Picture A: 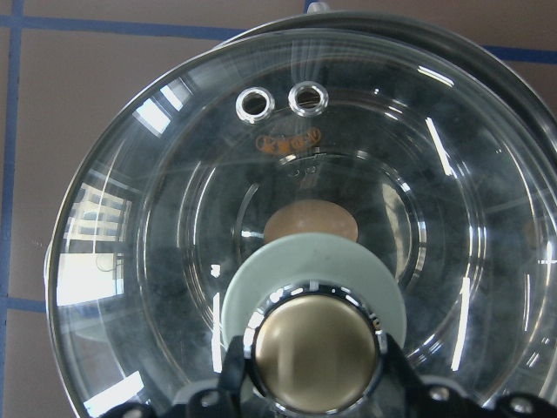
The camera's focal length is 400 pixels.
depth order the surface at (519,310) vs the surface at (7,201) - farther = the surface at (7,201)
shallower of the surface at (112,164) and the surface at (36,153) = the surface at (112,164)
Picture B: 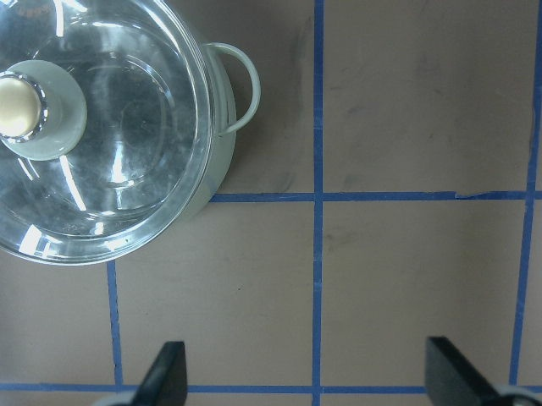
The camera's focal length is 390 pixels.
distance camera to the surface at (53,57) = 0.36 m
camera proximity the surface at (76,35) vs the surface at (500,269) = the surface at (76,35)
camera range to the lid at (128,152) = 0.36 m
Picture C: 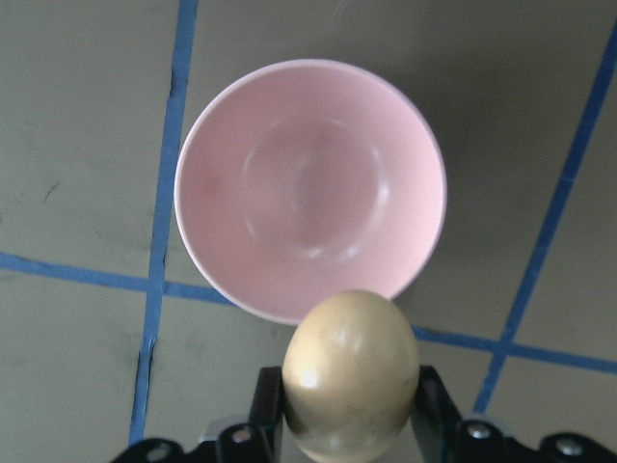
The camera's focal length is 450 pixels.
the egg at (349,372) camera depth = 0.13 m
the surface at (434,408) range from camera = 0.13 m
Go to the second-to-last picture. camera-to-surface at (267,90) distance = 0.43 m
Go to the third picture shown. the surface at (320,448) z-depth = 0.14 m
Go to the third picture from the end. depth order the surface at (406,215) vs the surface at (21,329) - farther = the surface at (21,329)
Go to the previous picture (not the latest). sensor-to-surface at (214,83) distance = 0.31 m
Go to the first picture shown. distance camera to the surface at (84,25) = 0.33 m
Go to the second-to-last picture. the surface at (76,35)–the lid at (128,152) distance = 0.11 m
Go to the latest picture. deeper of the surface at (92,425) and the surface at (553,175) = the surface at (92,425)
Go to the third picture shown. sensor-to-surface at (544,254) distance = 0.29 m
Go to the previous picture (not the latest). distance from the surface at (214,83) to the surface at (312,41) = 0.16 m
